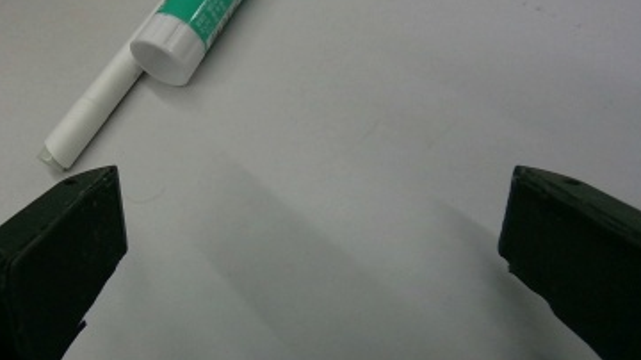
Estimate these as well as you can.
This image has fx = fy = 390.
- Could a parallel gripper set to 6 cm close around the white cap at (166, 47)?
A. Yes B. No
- A.
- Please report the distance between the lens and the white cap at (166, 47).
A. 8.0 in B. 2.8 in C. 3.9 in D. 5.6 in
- D.
